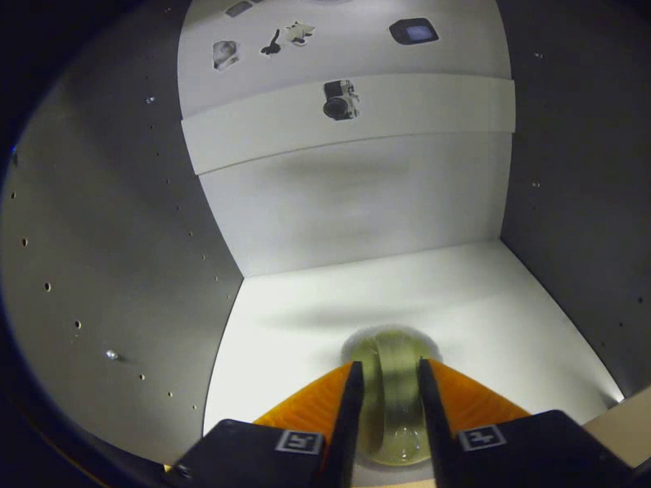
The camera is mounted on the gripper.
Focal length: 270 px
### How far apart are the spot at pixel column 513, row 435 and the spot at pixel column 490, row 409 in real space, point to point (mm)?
25 millimetres

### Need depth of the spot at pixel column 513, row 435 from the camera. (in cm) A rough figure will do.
4 centimetres

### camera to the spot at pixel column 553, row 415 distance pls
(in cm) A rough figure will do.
4 centimetres

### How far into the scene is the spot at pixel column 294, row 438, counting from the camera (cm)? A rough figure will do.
6 centimetres

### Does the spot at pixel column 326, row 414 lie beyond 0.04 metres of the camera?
yes

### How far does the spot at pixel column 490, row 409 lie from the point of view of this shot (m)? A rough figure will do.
0.06 metres

